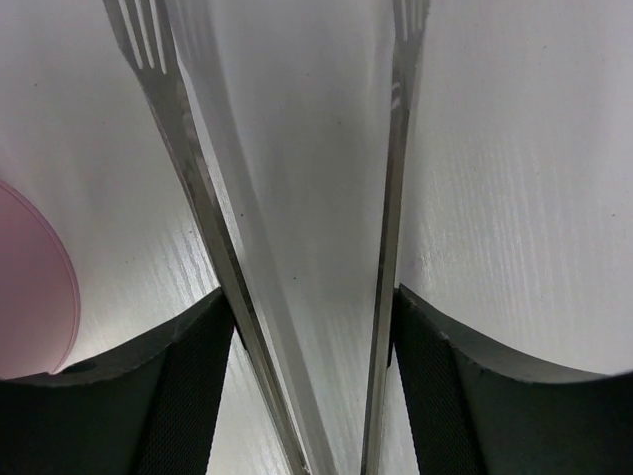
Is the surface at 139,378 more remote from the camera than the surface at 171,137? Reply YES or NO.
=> NO
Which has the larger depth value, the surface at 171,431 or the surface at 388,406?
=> the surface at 388,406
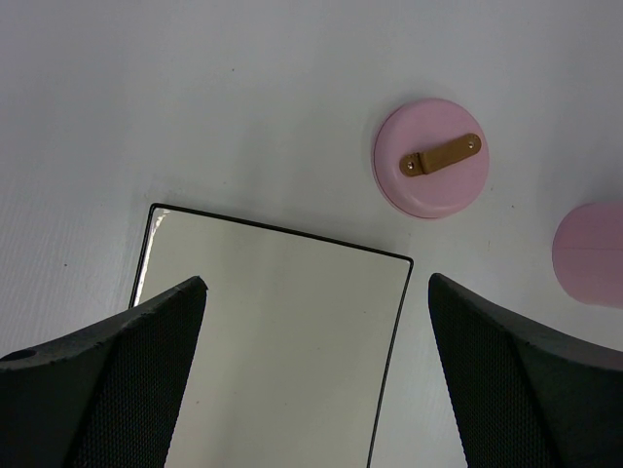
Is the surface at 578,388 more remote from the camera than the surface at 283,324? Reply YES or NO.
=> NO
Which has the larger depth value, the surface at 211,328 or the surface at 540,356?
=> the surface at 211,328
